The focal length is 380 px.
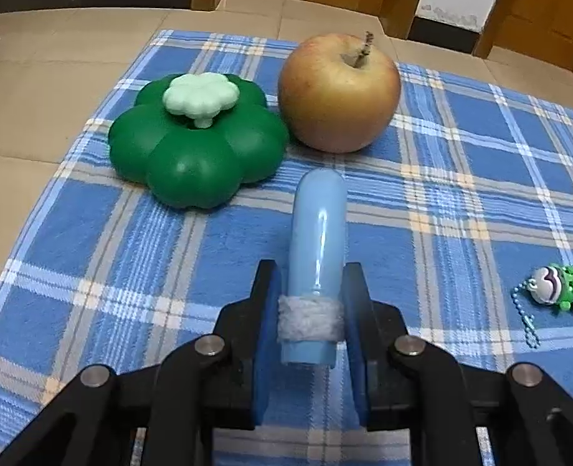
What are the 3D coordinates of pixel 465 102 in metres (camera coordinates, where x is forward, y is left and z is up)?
(0.275, -0.146, 0.103)

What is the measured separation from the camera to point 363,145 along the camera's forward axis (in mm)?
207

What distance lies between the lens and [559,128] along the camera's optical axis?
10.98 inches

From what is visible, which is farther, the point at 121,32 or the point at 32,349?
the point at 121,32

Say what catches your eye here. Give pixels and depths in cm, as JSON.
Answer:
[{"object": "blue plaid tablecloth", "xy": [476, 199], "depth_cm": 21.2}, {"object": "green flower-shaped container", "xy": [195, 149], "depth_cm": 17.3}, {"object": "light-blue tube", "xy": [318, 218], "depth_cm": 11.8}, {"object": "apple", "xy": [339, 93], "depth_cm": 18.0}]

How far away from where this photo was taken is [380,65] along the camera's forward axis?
0.188 metres

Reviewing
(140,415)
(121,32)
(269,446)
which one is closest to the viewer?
(140,415)

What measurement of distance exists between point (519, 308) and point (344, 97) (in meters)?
0.143

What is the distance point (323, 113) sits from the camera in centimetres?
18.5

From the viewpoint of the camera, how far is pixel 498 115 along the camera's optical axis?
0.272m

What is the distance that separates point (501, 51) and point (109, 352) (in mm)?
2189

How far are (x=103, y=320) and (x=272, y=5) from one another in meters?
1.766

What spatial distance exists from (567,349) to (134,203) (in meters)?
0.238

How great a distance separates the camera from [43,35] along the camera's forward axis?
126.6 cm

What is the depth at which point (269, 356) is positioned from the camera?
0.315 ft

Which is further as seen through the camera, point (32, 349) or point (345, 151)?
point (345, 151)

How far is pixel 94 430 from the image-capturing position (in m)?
0.056

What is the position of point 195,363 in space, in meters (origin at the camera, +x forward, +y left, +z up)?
(0.076, 0.019, -0.028)
